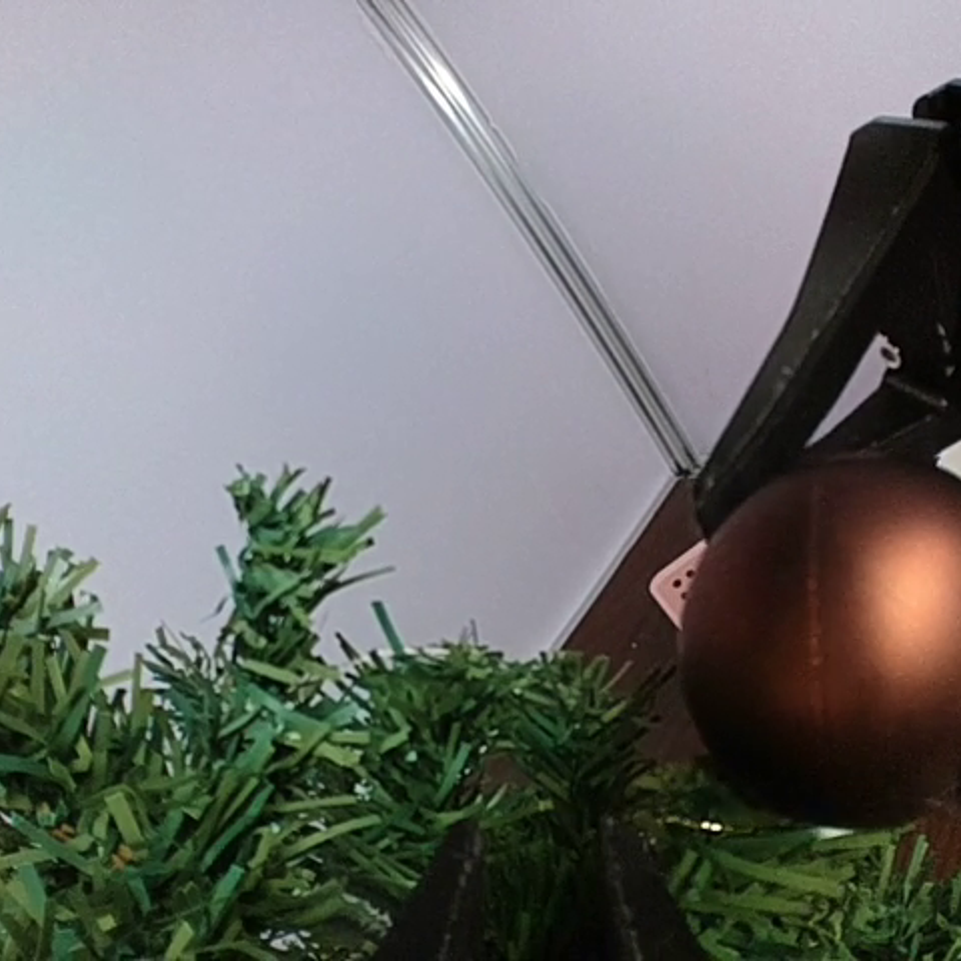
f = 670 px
Question: is the brown bauble at <865, 615> on the gripper's right side
Answer: Yes.

Question: vertical offset, wrist-cam image, gripper line to the brown bauble at <865, 615>
Roughly is fine.
Answer: Up by 5 cm.

